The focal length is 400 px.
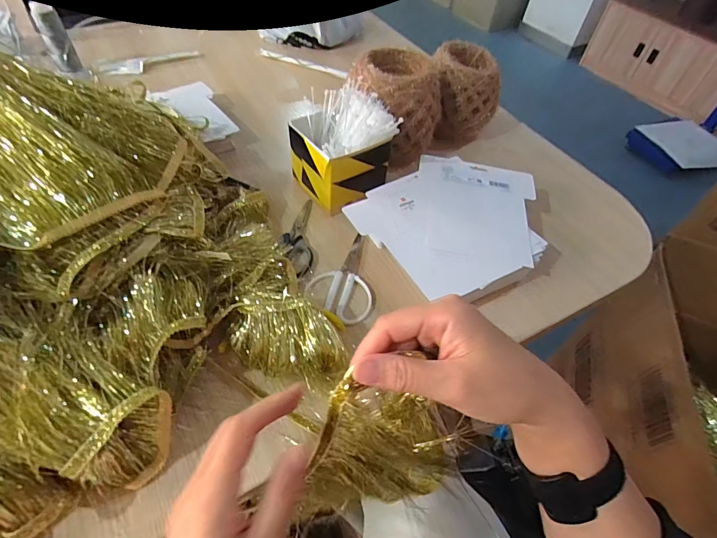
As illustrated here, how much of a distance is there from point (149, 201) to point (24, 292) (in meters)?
0.135

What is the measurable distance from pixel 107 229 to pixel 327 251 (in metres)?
0.251

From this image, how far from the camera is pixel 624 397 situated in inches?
28.81

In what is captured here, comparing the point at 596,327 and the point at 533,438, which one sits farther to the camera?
the point at 596,327

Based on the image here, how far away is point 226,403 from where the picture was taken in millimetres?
400

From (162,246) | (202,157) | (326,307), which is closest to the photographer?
(162,246)

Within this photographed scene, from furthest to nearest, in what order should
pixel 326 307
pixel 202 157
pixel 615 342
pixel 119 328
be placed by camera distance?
pixel 615 342 → pixel 202 157 → pixel 326 307 → pixel 119 328

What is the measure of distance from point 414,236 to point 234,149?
35.9 centimetres

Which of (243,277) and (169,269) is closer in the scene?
(169,269)

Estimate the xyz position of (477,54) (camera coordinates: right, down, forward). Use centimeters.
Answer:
(20.2, -36.4, 67.8)

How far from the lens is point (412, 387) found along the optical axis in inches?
9.24

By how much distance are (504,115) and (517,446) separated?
0.654 m

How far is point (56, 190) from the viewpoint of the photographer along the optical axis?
1.222 feet

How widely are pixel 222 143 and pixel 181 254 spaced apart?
0.302m

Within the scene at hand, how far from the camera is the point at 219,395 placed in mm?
400

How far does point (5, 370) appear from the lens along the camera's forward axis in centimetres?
28.3

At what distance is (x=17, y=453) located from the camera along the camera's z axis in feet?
0.931

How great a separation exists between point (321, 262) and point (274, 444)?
22.9 cm

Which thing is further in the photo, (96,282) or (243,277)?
(243,277)

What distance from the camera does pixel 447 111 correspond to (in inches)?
26.34

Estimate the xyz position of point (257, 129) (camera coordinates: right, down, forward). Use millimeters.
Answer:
(-181, -249, 715)

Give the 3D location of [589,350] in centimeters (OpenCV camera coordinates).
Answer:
(51.3, 18.1, 88.9)

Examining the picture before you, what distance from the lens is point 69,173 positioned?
38.0 centimetres
